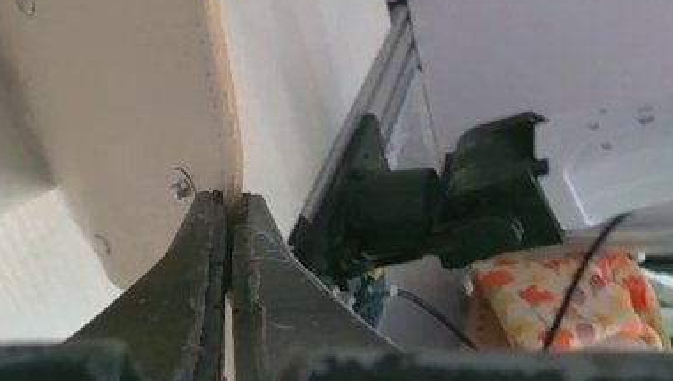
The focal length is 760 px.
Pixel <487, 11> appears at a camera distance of 790 millimetres.
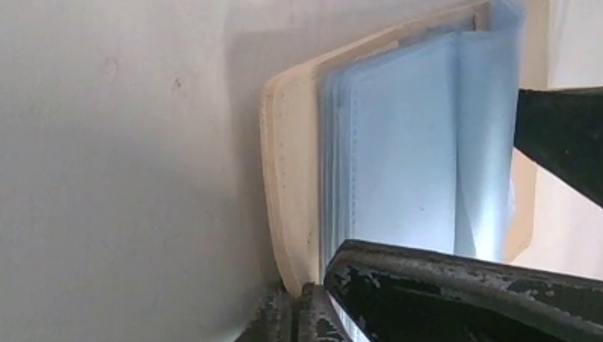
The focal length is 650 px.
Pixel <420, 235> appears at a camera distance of 178 millimetres.
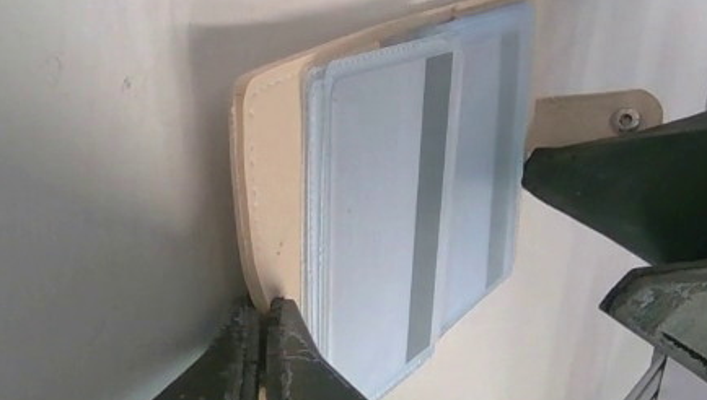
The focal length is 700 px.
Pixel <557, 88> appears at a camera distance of 298 millimetres.
